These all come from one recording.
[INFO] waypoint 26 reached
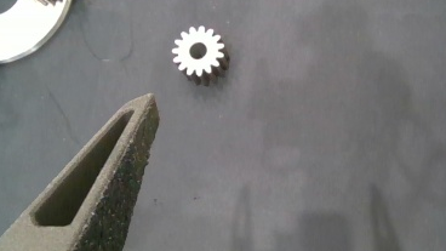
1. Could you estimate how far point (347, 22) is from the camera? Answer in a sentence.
In this image, the depth of point (347, 22) is roughly 0.326 metres.
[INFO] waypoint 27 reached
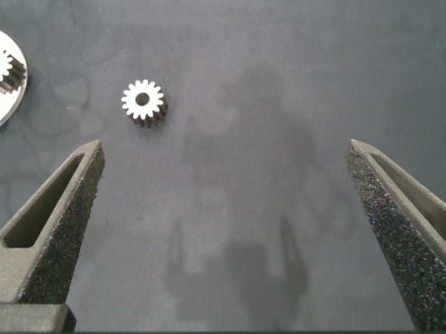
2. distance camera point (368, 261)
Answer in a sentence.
From the lens, point (368, 261) is about 0.304 metres away.
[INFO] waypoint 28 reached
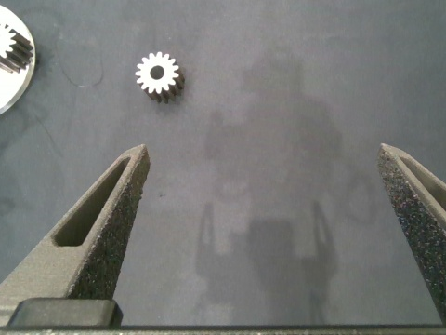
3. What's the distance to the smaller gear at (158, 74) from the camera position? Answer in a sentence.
From the viewpoint of this photo, the smaller gear at (158, 74) is 0.300 metres away.
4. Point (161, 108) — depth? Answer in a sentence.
Point (161, 108) sits 0.311 metres from the camera.
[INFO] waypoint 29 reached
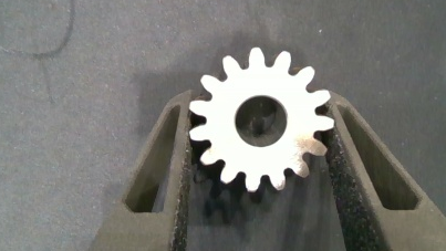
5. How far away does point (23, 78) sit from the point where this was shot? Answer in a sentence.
From the look of it, point (23, 78) is 0.127 metres from the camera.
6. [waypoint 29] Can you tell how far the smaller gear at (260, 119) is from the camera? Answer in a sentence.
Looking through the camera, the smaller gear at (260, 119) is about 0.119 metres away.
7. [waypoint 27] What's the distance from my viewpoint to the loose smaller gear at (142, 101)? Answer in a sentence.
Looking through the camera, the loose smaller gear at (142, 101) is about 0.321 metres away.
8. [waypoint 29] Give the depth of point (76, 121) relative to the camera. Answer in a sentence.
The camera depth at point (76, 121) is 0.128 metres.
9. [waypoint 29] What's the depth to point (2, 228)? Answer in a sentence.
Along the camera's viewing axis, point (2, 228) is 0.134 metres out.
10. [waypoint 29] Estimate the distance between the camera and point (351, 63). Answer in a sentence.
Looking through the camera, point (351, 63) is about 0.125 metres away.
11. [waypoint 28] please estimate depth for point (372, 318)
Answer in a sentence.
The range from the camera to point (372, 318) is 0.262 metres.
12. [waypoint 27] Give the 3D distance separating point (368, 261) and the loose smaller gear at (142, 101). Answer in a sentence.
Between point (368, 261) and the loose smaller gear at (142, 101), the distance is 0.264 metres.
